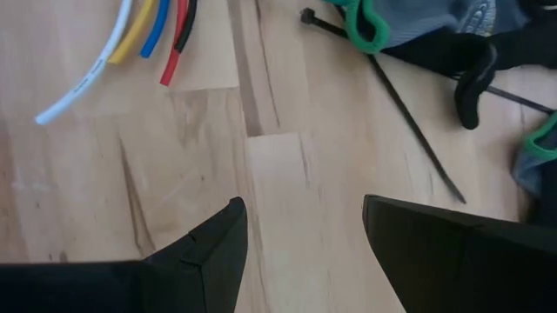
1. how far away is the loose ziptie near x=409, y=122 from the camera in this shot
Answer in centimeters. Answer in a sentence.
I'd say 20 centimetres.
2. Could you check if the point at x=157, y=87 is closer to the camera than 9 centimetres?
Nope.
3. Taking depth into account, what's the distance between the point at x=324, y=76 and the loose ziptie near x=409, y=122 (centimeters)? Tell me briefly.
Straight line: 7 centimetres.
